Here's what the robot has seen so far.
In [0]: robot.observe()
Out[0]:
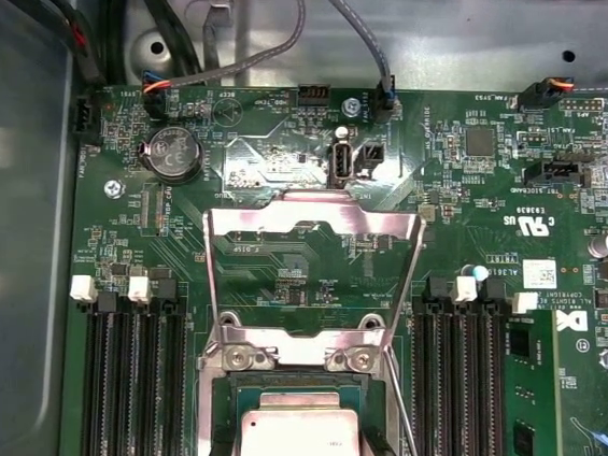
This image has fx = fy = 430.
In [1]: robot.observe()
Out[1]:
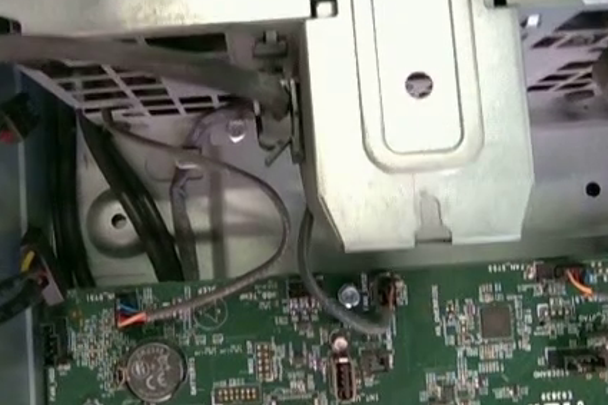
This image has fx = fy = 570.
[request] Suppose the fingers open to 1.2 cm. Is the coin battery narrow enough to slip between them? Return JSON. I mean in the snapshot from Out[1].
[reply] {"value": false}
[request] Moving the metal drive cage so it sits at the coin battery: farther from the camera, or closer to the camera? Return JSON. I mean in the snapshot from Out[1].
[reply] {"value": "farther"}
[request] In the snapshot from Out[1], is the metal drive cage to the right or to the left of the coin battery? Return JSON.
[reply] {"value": "right"}
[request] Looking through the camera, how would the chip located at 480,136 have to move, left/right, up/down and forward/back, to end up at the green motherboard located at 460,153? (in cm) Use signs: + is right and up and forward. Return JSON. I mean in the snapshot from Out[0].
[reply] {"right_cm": -0.8, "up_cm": -0.7, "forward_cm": 0.0}
